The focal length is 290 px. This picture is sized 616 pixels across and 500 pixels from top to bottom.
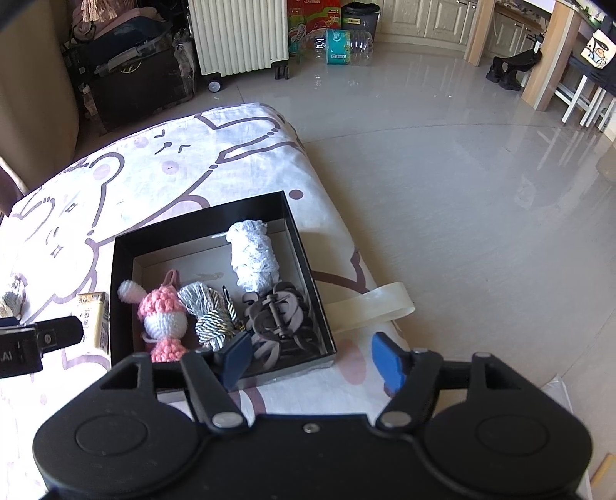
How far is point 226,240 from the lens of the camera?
1.068 feet

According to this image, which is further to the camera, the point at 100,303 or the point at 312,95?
the point at 312,95

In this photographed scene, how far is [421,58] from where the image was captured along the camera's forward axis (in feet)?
4.08

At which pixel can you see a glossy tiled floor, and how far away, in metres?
(462,192), 0.648 metres

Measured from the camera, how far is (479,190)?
2.156ft

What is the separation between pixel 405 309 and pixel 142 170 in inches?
18.72

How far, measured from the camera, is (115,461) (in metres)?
0.03

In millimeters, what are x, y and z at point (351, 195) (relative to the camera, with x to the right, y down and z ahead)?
(87, -154, 625)

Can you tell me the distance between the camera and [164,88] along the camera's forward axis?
0.80 meters

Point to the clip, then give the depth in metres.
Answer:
(277, 315), 0.237 metres

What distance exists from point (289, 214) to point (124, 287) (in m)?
0.18

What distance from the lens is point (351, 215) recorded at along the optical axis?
592 millimetres

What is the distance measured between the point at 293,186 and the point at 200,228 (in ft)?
0.50

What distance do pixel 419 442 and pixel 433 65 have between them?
5.710ft

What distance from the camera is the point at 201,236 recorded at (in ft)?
1.02

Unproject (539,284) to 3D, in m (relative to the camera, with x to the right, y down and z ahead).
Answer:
(0.529, 0.049, 0.508)

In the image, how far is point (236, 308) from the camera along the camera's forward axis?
0.934 feet

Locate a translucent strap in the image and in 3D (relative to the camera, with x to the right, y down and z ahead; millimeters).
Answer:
(370, 304), at (60, 43, 295)

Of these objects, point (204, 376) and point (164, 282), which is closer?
point (204, 376)

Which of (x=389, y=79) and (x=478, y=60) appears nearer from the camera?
(x=389, y=79)
